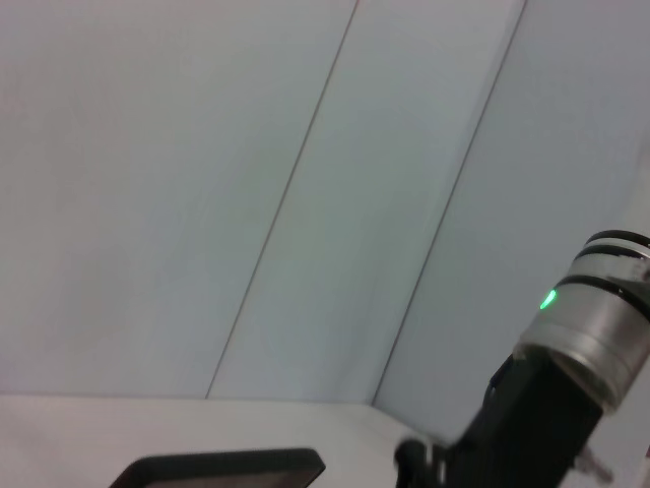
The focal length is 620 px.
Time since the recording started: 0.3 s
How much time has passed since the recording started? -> 0.3 s have passed since the recording started.
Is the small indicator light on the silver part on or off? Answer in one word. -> On
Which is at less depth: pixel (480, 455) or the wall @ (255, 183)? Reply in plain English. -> Pixel (480, 455), it seems.
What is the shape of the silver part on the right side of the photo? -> Roughly cylindrical
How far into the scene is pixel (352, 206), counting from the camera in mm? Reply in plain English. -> Estimated at 832 mm.
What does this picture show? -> A silver and black robot arm part with a small green light stands at the right, in front of pale panelled walls and a white surface, with a dark-edged object at the bottom.
